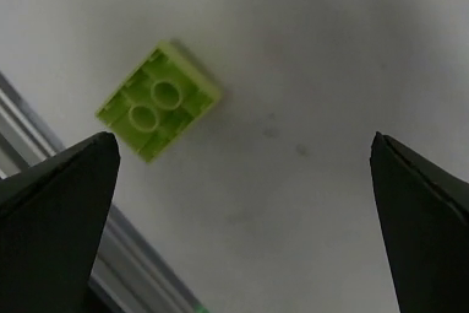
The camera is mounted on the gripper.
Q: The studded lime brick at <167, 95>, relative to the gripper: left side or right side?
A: left
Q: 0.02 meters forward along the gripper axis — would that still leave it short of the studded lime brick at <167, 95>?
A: yep
